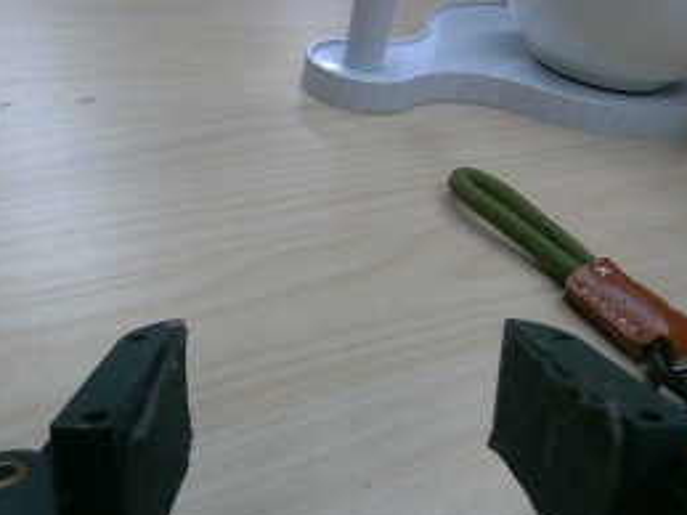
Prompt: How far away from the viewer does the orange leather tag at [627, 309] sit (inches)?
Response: Depth: 6.9 in.

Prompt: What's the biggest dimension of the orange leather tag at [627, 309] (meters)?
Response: Roughly 0.039 m at its longest.

